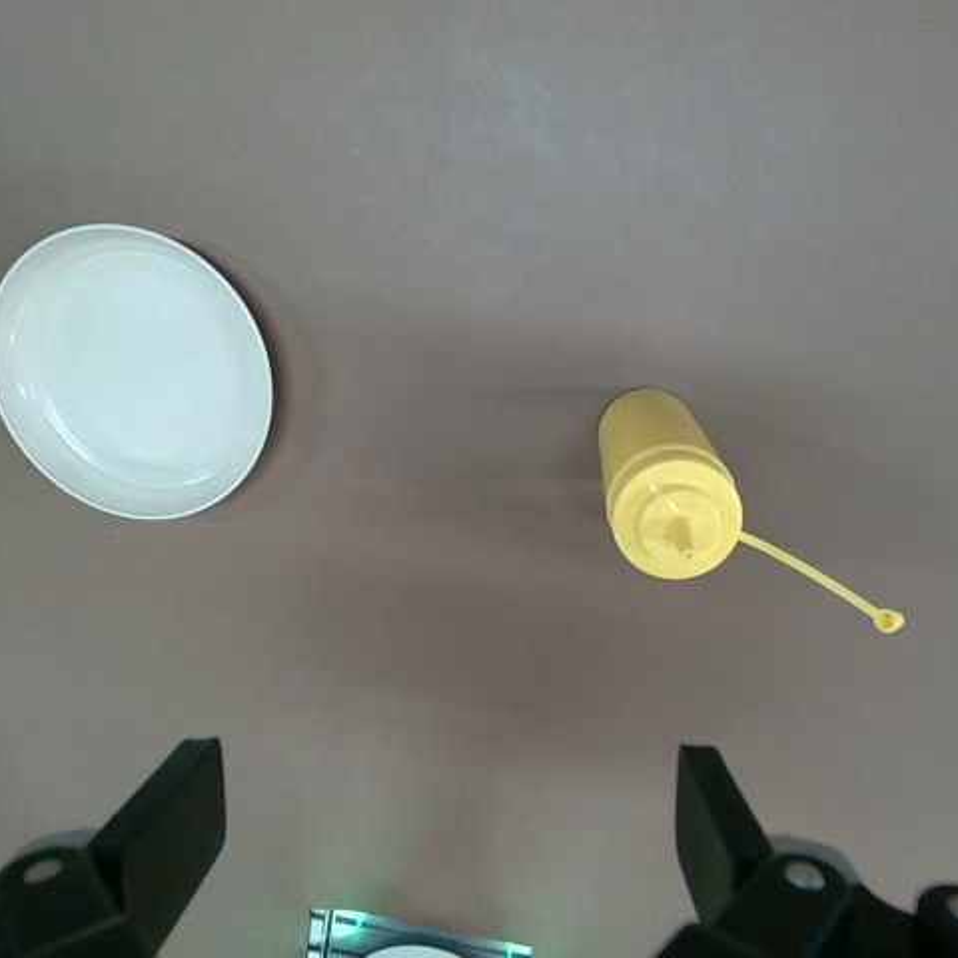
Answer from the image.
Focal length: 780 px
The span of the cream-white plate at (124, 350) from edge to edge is 20 cm.
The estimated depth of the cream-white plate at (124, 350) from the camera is 53 cm.
